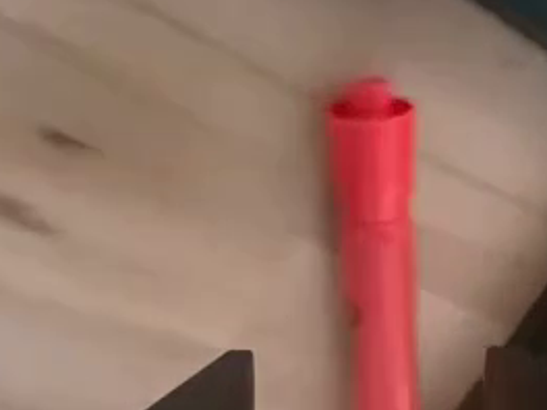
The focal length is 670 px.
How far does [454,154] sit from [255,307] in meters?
0.062

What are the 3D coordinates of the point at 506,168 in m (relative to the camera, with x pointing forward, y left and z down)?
(0.165, -0.058, -0.009)

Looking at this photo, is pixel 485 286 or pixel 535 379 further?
pixel 485 286

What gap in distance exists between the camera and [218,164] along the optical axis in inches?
5.94

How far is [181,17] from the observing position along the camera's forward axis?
0.451ft

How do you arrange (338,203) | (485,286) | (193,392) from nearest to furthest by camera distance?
(193,392), (338,203), (485,286)

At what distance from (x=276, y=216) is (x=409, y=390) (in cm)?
5.7

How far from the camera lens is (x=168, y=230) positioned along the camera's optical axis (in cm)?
15.5

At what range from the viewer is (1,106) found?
137 millimetres

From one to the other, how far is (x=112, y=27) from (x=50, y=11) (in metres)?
0.012

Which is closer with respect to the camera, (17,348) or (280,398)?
(17,348)

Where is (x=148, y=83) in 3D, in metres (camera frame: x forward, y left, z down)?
(0.141, 0.025, -0.024)

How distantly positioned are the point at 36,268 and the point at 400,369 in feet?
0.293

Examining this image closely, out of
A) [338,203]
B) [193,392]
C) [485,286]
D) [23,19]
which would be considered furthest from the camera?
[485,286]

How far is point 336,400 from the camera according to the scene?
0.185 metres

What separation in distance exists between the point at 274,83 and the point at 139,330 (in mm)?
67

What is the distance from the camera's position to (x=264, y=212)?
0.517 feet

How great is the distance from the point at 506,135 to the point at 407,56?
0.034 meters

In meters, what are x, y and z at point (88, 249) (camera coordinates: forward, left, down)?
(0.152, 0.041, 0.010)

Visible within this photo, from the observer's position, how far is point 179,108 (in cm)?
14.5

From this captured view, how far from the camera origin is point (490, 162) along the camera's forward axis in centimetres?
16.4

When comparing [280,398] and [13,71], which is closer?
[13,71]

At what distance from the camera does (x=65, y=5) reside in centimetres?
13.3
